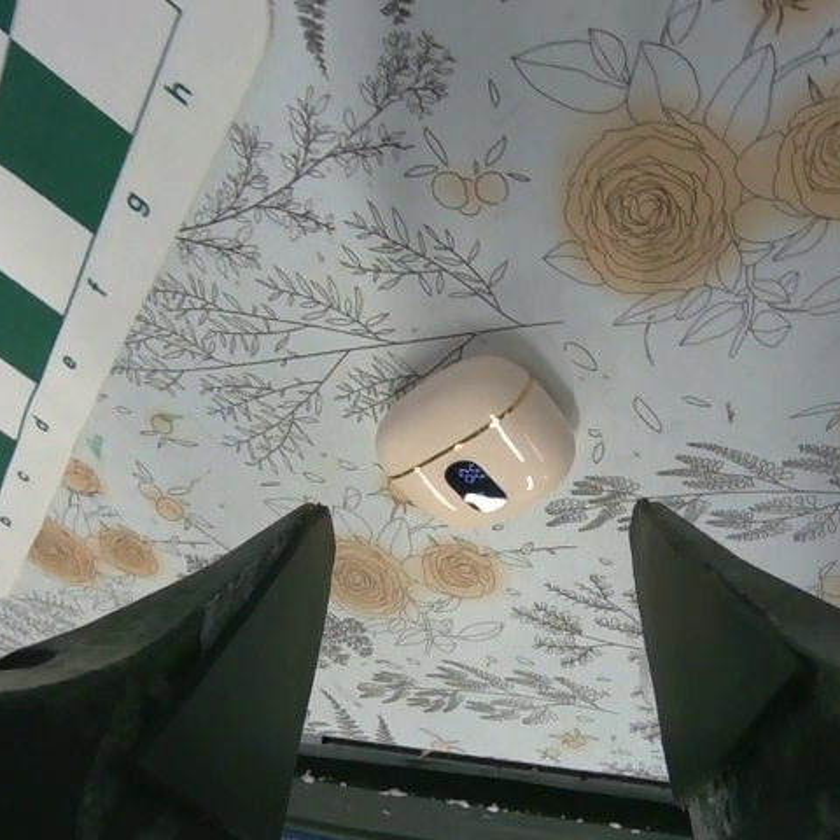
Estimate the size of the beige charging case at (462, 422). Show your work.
True span ~ 4.4 cm
Opposite edges: (435, 373), (513, 514)
Span in the image = sqrt((513 - 435)**2 + (514 - 373)**2) = 161 px
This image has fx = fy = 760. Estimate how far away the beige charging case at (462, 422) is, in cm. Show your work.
Distance from the camera = focal length * true span / span in the image = 760 * 4.4 / 161 = 20.8 cm
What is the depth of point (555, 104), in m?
0.167
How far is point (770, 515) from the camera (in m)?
0.216
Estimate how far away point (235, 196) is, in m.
0.202
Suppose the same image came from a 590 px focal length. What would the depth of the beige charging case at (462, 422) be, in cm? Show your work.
Distance from the camera = focal length * true span / span in the image = 590 * 4.4 / 161 = 16.1 cm
